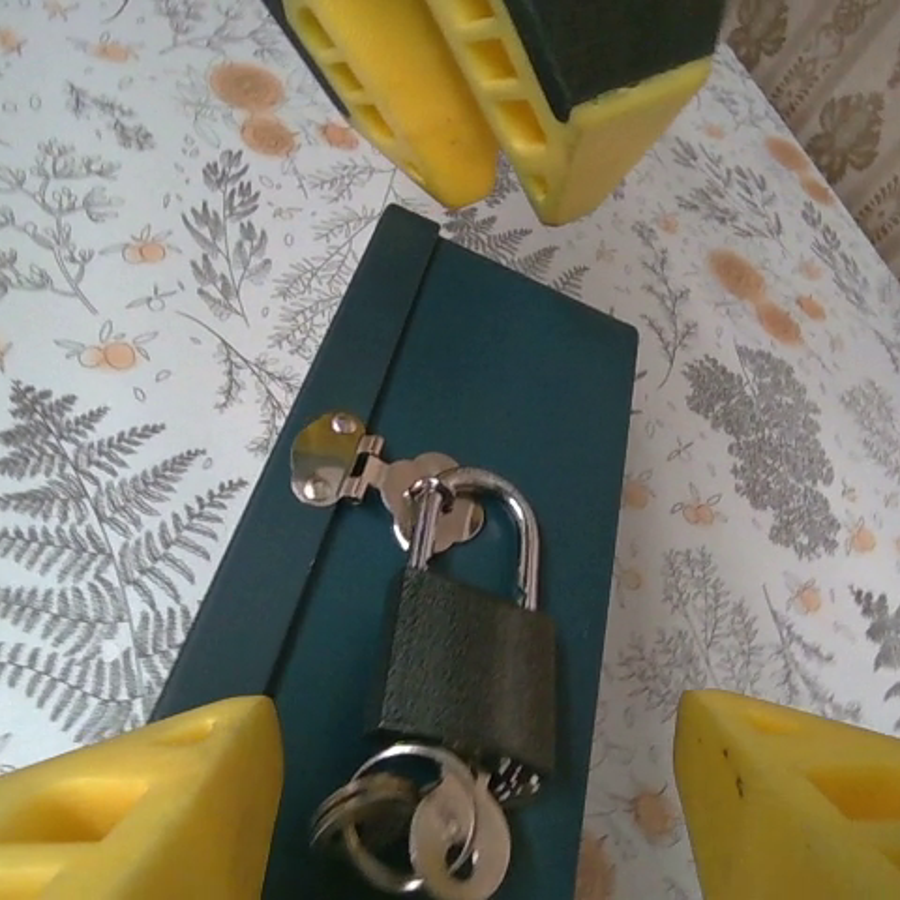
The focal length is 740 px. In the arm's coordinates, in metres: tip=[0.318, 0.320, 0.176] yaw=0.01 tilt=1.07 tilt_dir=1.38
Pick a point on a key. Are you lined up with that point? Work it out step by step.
Key: pixel (475, 840)
Going straight down, the gripper lands at: (435, 759)
Offset right in the image ≈ 0.007 m
Offset up in the image ≈ -0.010 m
Image right, in the arm's axes = (cos(yaw), sin(yaw)) = (cos(0.01), sin(0.01)) = (1.000, 0.010)
Image up, in the arm's axes = (-sin(yaw), cos(yaw)) = (-0.010, 1.000)
Move = offset right × image right + offset up × image up = 0.007 × (1.000, 0.010) + (-0.010) × (-0.010, 1.000) = (0.007, -0.010) m
Target = tip + move = (0.318, 0.320) + (0.007, -0.010) = (0.325, 0.310) m
Length of the move = √(0.007² + (-0.010)²) = 0.012 m
Lined up (within 0.02 m)? 0.012 < 0.02, so yes
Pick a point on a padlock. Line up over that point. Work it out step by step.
Padlock: pixel (469, 666)
Going straight down, the gripper lands at: (435, 759)
Offset right in the image ≈ 0.005 m
Offset up in the image ≈ 0.014 m
Image right, in the arm's axes = (cos(yaw), sin(yaw)) = (cos(0.01), sin(0.01)) = (1.000, 0.010)
Image up, in the arm's axes = (-sin(yaw), cos(yaw)) = (-0.010, 1.000)
Move = offset right × image right + offset up × image up = 0.005 × (1.000, 0.010) + 0.014 × (-0.010, 1.000) = (0.005, 0.014) m
Target = tip + move = (0.318, 0.320) + (0.005, 0.014) = (0.323, 0.334) m
Length of the move = √(0.005² + 0.014²) = 0.015 m
Lined up to begin with (within 0.02 m)? 0.015 < 0.02, so yes
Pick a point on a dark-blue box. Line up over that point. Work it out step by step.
Dark-blue box: pixel (503, 375)
Going straight down, the gripper lands at: (435, 759)
Offset right in the image ≈ 0.019 m
Offset up in the image ≈ 0.090 m
Image right, in the arm's axes = (cos(yaw), sin(yaw)) = (cos(0.01), sin(0.01)) = (1.000, 0.010)
Image up, in the arm's axes = (-sin(yaw), cos(yaw)) = (-0.010, 1.000)
Move = offset right × image right + offset up × image up = 0.019 × (1.000, 0.010) + 0.090 × (-0.010, 1.000) = (0.018, 0.090) m
Target = tip + move = (0.318, 0.320) + (0.018, 0.090) = (0.336, 0.410) m
Length of the move = √(0.018² + 0.090²) = 0.092 m
Lined up to begin with (within 0.02 m)? 0.092 ≥ 0.02, so no
